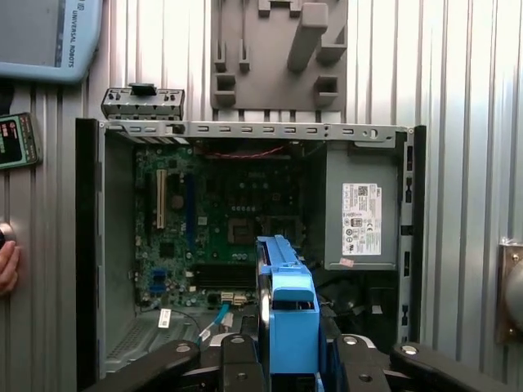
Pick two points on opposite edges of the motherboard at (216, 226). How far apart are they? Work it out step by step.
Physical size ≈ 24.6 cm
Edge pixels: (136, 226), (303, 227)
Size in the image = √((303 − 136)² + (227 − 226)²) = 167 px
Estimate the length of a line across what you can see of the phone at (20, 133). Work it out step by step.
Physical size ≈ 7.7 cm
Edge pixels: (20, 113), (20, 166)
Size in the image = 166 − 113 = 53 px
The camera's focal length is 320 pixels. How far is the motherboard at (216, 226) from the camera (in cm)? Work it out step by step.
Distance = focal length × physical size ÷ size in the image = 320 × 24.6 ÷ 167 = 47.1 cm
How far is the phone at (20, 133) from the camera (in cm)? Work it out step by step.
Distance = focal length × physical size ÷ size in the image = 320 × 7.7 ÷ 53 = 46.5 cm
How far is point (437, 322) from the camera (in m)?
0.516
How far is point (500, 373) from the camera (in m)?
0.523
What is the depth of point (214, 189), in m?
0.482
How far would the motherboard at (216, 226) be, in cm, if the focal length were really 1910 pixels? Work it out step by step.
Distance = focal length × physical size ÷ size in the image = 1910 × 24.6 ÷ 167 = 281.4 cm
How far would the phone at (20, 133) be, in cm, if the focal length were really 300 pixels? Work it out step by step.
Distance = focal length × physical size ÷ size in the image = 300 × 7.7 ÷ 53 = 43.6 cm
